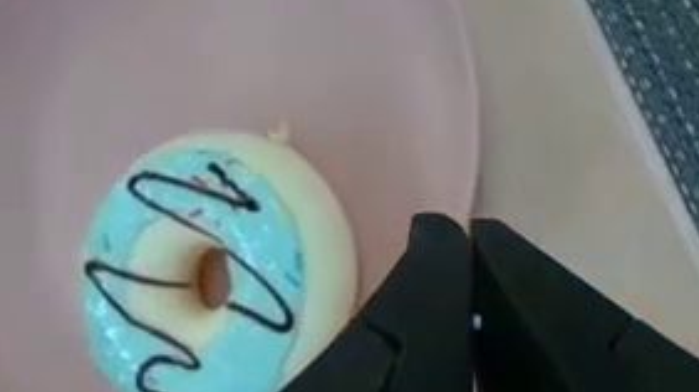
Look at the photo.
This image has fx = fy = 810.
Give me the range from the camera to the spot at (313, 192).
roughly 8.6 in
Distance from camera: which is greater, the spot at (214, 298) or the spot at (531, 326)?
the spot at (214, 298)
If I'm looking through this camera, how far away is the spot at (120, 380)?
roughly 9.0 in
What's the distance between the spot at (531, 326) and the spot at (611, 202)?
roughly 5.7 in
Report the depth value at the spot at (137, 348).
roughly 8.9 in
